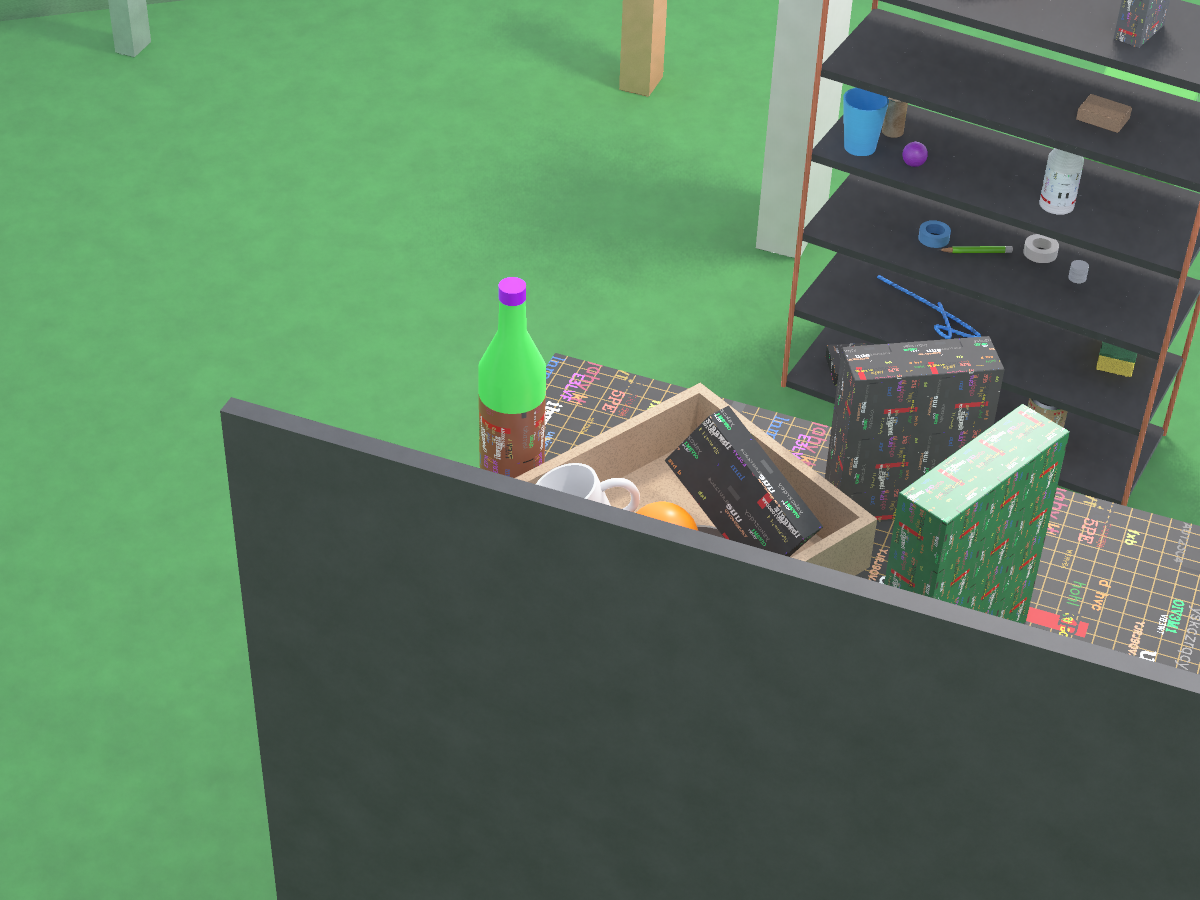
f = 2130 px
Which is the more distant of the bottle @ x=512, y=391 and point x=820, y=741?
The bottle @ x=512, y=391
Given point x=674, y=373 and point x=840, y=546, return the one farther from the camera.
Point x=674, y=373
how far apart point x=586, y=464 and the bottle @ x=512, y=391
0.16 meters
Checking: how far is the box @ x=741, y=486 from my camera right now?
2.36 meters
